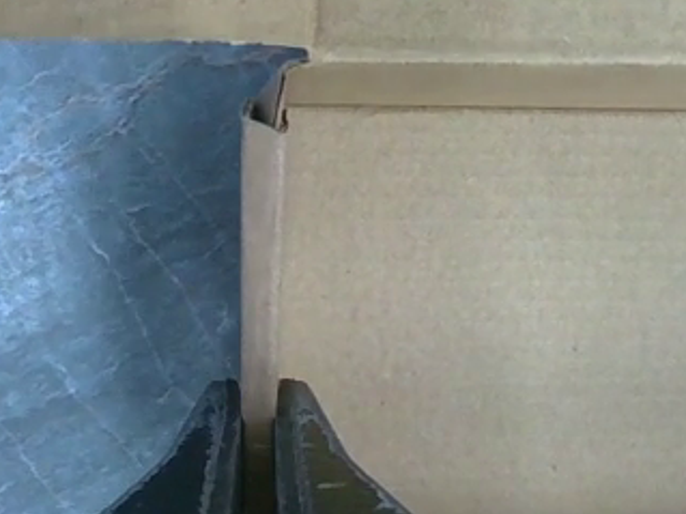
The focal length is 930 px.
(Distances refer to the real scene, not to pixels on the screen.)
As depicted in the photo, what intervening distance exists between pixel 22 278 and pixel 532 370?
0.318 feet

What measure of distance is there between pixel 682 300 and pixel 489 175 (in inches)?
1.79

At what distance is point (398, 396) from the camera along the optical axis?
178 millimetres

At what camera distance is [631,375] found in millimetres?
184

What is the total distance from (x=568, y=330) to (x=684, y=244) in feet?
0.089

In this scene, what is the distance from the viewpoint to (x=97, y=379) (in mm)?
169

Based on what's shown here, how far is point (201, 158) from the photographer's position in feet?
0.542

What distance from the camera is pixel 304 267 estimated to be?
172 millimetres

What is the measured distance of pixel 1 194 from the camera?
159 millimetres

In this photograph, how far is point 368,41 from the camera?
16.5 cm

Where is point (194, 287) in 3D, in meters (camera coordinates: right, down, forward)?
(-0.028, 0.006, 0.169)

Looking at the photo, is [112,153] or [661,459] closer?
[112,153]

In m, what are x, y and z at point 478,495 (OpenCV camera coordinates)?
(0.026, 0.047, 0.184)

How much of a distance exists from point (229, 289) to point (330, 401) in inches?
1.14

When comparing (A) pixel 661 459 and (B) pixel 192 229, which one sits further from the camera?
(A) pixel 661 459

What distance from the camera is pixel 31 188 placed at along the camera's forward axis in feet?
0.525

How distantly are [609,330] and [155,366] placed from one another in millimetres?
87

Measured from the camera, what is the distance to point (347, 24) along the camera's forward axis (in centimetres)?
16.4

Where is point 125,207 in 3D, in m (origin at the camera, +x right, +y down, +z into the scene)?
(-0.039, -0.009, 0.164)
